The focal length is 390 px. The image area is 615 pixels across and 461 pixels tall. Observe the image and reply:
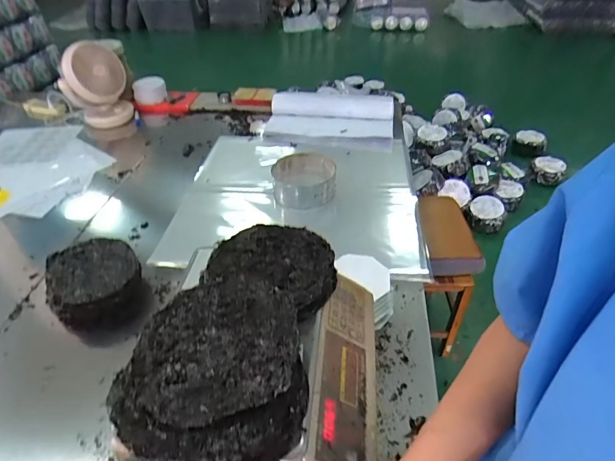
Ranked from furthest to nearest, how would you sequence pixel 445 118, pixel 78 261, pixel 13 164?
pixel 445 118 → pixel 13 164 → pixel 78 261

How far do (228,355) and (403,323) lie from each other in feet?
1.75

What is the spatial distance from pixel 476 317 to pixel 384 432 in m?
1.10

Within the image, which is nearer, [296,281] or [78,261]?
[296,281]

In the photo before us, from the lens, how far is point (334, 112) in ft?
5.39

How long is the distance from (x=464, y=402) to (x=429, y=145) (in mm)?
2044

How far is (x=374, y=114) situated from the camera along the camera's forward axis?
1.63 metres

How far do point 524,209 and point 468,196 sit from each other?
0.34 metres

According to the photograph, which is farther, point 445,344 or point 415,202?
point 445,344

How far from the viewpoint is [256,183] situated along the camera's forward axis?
1.32 m

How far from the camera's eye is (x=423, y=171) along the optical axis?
2.04 meters

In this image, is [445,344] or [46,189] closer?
[46,189]

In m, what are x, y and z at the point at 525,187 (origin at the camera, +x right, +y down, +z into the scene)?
(1.239, -0.243, 2.189)

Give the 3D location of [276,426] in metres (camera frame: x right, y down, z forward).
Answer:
(-0.033, 0.206, 0.406)

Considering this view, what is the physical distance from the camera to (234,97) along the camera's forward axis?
1708 millimetres

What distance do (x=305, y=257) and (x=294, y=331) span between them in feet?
0.56

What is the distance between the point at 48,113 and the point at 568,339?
2.08 m

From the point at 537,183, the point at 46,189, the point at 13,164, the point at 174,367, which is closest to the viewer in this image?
the point at 174,367

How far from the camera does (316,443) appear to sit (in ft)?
1.53

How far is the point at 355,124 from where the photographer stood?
1585mm

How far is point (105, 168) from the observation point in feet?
4.62

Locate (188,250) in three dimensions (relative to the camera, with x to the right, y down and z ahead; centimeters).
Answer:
(-37.2, 6.2, 120.4)

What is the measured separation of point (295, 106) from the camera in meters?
1.65
